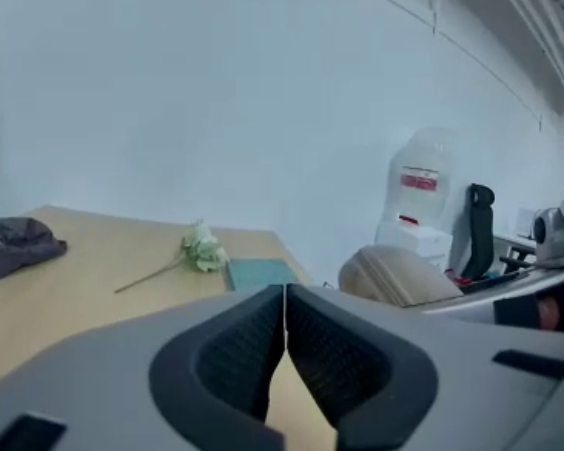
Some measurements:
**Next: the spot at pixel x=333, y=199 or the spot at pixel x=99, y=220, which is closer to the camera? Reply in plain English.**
Checking the spot at pixel x=333, y=199 against the spot at pixel x=99, y=220, the one with less depth is the spot at pixel x=99, y=220.

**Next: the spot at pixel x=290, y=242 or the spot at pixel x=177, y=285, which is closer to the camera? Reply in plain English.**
Checking the spot at pixel x=290, y=242 against the spot at pixel x=177, y=285, the one with less depth is the spot at pixel x=177, y=285.

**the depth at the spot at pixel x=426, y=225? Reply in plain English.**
From the viewpoint of this photo, the spot at pixel x=426, y=225 is 1.33 m away.

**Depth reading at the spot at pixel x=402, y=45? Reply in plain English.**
The distance from the camera to the spot at pixel x=402, y=45 comes out to 1.18 m.

